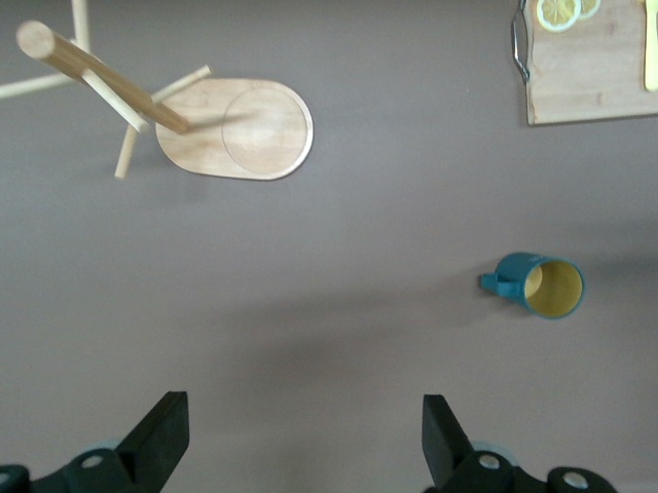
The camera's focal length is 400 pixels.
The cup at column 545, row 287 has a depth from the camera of 57.8 cm.
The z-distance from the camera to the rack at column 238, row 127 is 55.8 cm.
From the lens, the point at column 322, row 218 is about 58.2 cm away.
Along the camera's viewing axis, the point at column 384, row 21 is 55.7 cm out.
